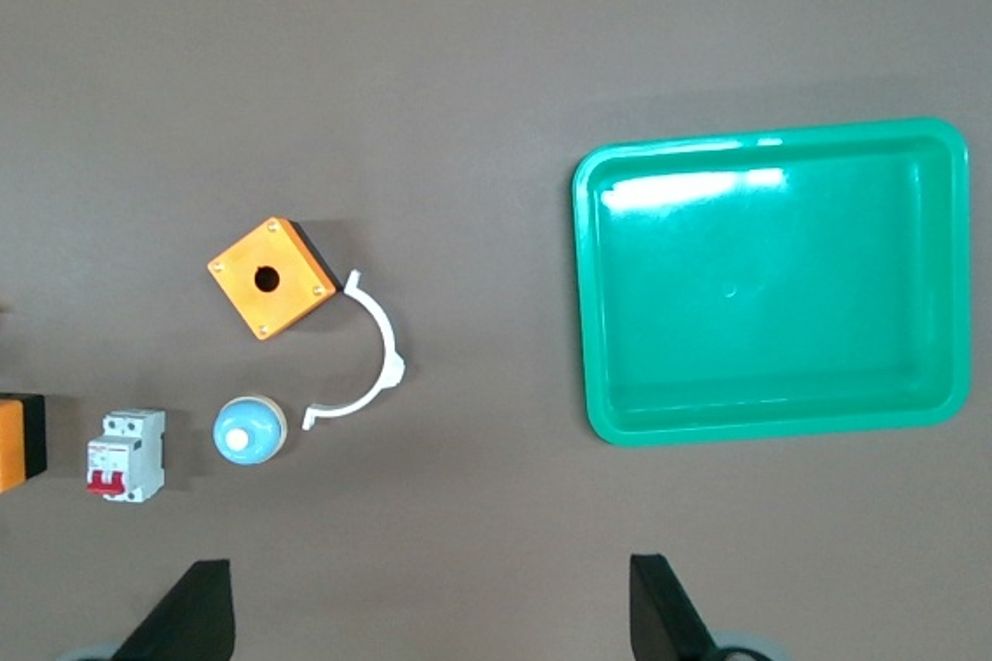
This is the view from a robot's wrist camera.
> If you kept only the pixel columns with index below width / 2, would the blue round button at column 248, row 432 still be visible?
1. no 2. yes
2
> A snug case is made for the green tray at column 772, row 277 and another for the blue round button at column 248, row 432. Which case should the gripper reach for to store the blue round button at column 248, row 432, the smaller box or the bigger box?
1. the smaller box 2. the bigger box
1
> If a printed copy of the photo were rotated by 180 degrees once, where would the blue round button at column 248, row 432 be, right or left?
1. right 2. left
1
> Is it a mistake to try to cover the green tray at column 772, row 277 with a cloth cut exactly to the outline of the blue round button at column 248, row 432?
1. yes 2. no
1
